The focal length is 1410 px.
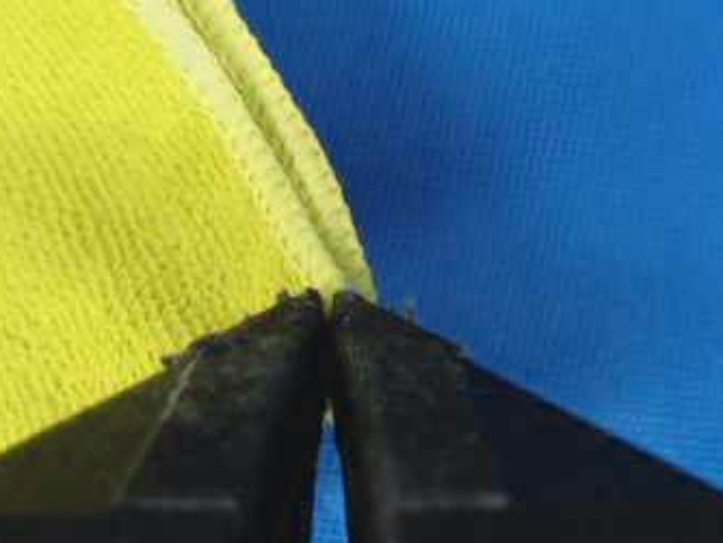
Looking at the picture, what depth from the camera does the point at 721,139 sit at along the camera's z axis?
215 mm

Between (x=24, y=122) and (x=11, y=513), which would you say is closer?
(x=11, y=513)

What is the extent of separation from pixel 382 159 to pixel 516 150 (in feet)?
0.07

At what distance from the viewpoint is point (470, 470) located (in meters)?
0.10

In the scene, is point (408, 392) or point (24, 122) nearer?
point (408, 392)

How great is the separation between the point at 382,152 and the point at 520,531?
0.13 m

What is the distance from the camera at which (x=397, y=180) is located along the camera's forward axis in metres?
0.21

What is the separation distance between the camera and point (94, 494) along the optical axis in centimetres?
9.1

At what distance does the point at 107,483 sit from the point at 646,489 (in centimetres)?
3.5

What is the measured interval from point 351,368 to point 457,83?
9.9 cm

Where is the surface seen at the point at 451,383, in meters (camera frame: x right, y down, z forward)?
(0.007, 0.009, 0.117)

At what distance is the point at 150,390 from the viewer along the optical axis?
0.12m

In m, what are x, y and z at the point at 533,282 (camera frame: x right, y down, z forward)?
(0.026, 0.002, 0.211)

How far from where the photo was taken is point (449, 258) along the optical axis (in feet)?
0.69

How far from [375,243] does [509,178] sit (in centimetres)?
2.3

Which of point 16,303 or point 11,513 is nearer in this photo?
point 11,513

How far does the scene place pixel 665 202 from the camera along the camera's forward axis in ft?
0.70

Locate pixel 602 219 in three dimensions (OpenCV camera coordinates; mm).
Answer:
(36, -8, 212)

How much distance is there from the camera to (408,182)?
0.21 metres

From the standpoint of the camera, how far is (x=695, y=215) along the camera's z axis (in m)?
0.21

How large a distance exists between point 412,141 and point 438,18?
0.066 ft
